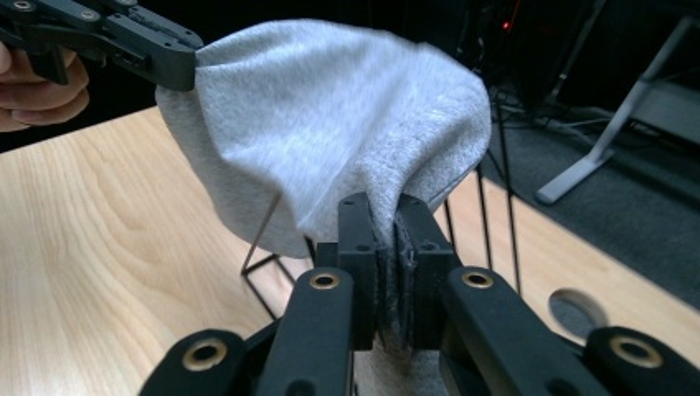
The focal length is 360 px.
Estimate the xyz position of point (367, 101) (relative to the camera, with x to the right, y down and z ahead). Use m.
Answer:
(0.008, -0.045, 0.167)

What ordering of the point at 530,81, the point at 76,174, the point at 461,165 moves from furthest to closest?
the point at 530,81, the point at 76,174, the point at 461,165

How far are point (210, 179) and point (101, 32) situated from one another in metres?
0.087

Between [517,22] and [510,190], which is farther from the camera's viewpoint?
[517,22]

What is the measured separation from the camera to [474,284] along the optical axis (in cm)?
6.7

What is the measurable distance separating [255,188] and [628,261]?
54.57 inches

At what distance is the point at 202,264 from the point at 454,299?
0.313 meters

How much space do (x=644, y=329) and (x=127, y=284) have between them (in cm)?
45.1

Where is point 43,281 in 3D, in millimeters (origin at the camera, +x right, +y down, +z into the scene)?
(-269, 74, 313)

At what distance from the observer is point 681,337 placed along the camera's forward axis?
0.995ft

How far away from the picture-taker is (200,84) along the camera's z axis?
0.174 m

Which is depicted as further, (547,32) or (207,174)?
(547,32)

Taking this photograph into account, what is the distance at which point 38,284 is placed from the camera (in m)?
0.311

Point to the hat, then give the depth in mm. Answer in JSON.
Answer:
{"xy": [331, 124], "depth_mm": 171}

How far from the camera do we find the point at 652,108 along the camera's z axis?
1.257 m

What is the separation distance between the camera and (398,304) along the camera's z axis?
8.6 cm

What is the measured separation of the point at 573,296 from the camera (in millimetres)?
333

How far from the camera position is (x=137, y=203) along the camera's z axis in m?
0.382
